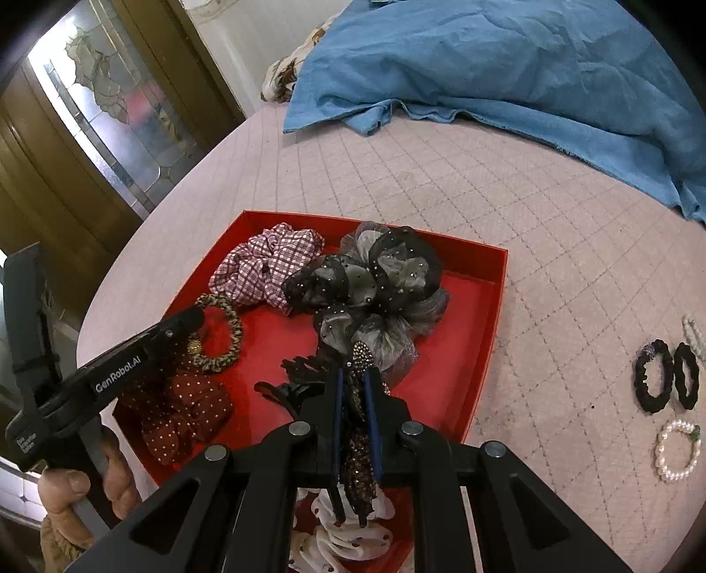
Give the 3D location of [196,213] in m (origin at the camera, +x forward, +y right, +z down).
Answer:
(0.361, -0.238, -0.142)

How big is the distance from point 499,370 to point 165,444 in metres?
0.22

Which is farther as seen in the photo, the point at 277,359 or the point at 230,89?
the point at 230,89

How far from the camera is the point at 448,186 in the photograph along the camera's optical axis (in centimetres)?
23.7

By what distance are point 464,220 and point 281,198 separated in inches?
8.16

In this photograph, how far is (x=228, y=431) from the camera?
0.527 ft

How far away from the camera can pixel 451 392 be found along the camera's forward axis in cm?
14.3

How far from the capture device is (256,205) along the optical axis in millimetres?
309

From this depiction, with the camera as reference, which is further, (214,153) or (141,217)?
(141,217)

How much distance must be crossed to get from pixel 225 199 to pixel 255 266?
229mm

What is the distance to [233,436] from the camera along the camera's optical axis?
159 millimetres

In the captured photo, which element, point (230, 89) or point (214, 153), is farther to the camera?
point (230, 89)

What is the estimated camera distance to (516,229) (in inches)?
7.49

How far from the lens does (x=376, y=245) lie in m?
0.15

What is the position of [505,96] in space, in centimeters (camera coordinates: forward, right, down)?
(25.2, 22.4, -29.7)

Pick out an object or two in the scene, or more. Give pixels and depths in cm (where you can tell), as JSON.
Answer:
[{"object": "rhinestone hair clip", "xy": [360, 459], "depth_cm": 9.1}, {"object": "red tray", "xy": [485, 318]}]

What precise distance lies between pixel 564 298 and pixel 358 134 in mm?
344

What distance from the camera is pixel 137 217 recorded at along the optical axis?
684 mm
